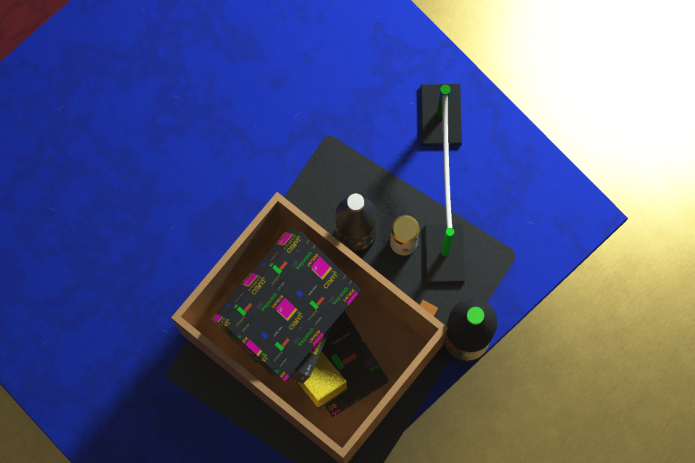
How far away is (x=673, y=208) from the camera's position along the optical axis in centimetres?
437.3

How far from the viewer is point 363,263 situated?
3309 mm

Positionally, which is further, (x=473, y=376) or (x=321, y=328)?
(x=473, y=376)

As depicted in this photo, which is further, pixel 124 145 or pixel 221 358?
pixel 124 145

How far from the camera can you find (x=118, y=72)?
3614mm

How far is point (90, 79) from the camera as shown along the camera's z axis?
361.1 cm

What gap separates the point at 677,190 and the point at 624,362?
43.8 centimetres

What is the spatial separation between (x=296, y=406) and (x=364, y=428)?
26.0 centimetres

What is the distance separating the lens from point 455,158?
3574 mm

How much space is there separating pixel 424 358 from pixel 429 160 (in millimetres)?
461

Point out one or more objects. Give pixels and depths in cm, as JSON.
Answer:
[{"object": "can", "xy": [404, 235], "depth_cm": 340.7}, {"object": "bottle", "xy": [356, 223], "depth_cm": 332.4}]

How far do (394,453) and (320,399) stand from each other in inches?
36.45

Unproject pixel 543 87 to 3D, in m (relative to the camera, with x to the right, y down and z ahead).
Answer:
(0.476, -0.351, 4.436)

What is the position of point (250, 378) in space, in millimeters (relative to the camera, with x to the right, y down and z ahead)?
(-173, 264, 3268)

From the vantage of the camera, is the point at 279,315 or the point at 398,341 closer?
the point at 279,315

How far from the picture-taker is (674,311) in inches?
170.19

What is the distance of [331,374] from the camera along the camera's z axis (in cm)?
339.6

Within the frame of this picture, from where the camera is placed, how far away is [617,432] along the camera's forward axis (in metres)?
4.27
